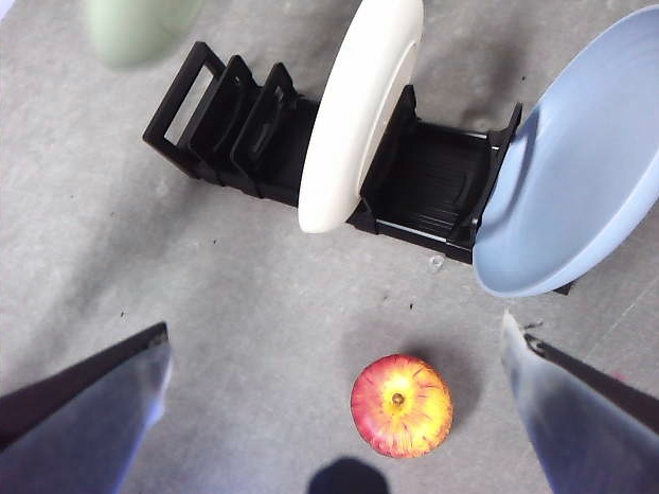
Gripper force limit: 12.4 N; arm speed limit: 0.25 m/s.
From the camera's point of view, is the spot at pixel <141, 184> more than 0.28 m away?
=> Yes
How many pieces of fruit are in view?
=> There is one piece of fruit in view.
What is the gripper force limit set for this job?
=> 12.4 N
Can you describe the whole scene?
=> A black rack sits on a grey, speckled surface, with a white dish standing in it and a light blue dish at its right end. A red and yellow apple lies below the rack, between the two gripper fingers at the lower edges. Part of a blurry pale green object shows at the top left.
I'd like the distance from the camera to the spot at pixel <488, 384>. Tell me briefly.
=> 0.369 m, roughly.
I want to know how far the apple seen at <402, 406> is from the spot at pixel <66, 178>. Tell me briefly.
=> approx 0.500 m
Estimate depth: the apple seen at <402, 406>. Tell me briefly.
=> It's about 0.326 m away.
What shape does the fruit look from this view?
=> Roughly round
